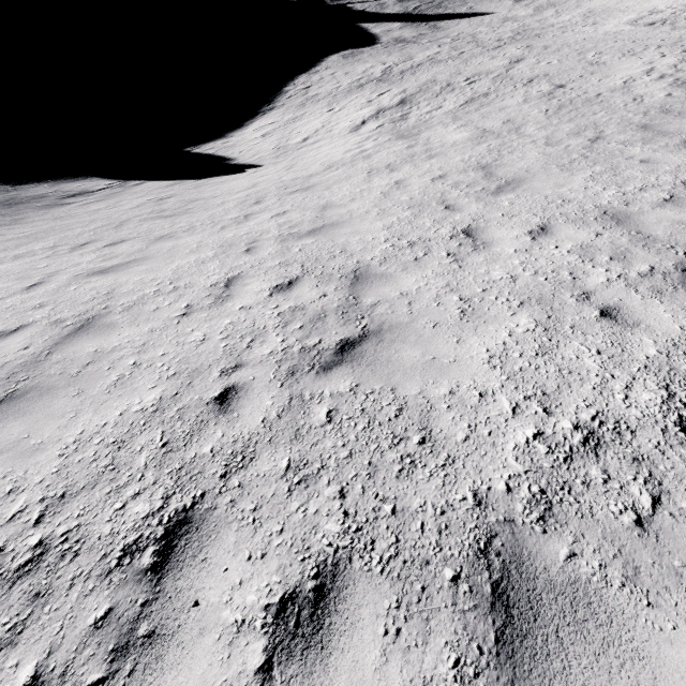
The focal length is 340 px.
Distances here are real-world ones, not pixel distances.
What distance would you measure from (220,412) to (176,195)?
12454 millimetres

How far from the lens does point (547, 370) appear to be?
321cm

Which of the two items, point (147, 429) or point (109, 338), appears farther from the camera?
point (109, 338)

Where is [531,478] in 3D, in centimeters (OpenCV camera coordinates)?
(135, 97, 246)

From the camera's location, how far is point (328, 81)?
28359 mm

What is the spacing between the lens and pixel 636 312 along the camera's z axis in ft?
11.8

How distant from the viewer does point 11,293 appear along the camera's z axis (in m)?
6.34

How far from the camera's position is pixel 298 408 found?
3242mm

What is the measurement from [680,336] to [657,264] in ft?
4.74

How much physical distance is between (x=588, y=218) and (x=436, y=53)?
31643mm

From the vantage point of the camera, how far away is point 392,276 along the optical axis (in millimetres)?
5176

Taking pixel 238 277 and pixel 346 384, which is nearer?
pixel 346 384

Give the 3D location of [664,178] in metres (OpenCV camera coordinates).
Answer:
(5.79, -2.97, 6.19)

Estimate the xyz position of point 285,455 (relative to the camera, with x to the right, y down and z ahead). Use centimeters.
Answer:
(-48, 93, 285)

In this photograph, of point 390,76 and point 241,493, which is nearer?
point 241,493

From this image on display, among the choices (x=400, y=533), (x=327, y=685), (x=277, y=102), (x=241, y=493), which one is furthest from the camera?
(x=277, y=102)

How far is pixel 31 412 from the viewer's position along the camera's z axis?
3.63 meters

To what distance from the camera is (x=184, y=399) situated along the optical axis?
3.52 m

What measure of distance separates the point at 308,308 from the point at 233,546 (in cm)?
303

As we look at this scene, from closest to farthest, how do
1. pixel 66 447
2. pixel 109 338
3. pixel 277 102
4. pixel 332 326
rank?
pixel 66 447 < pixel 332 326 < pixel 109 338 < pixel 277 102

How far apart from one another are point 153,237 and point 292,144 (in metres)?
12.7

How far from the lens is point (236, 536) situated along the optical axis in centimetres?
236

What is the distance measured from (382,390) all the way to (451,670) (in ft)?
6.54
